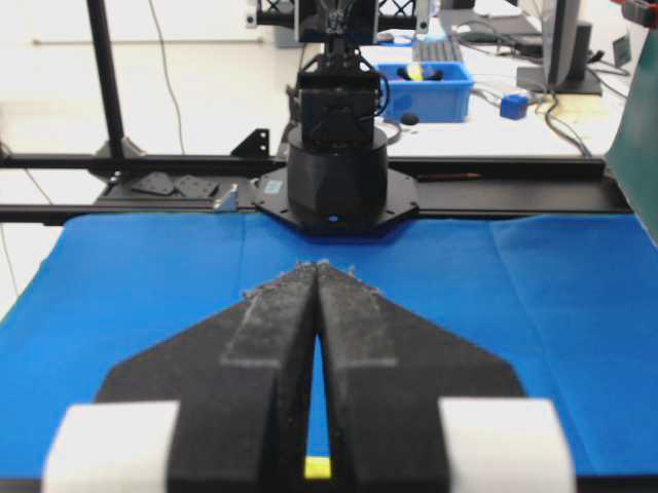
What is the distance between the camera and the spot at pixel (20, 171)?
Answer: Roughly 922 mm.
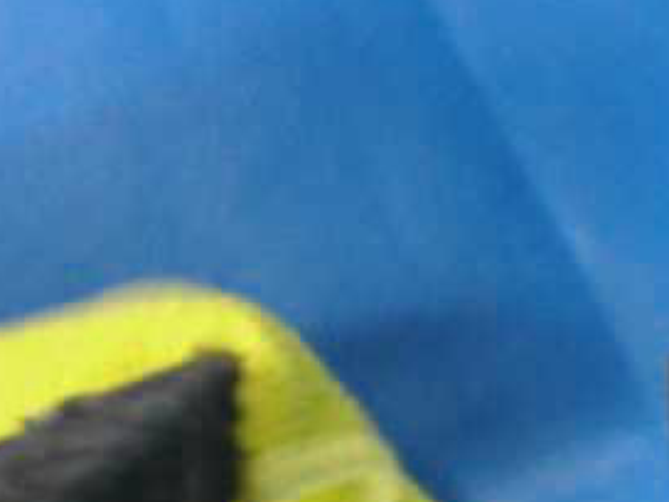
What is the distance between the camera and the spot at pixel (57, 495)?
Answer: Roughly 107 mm.
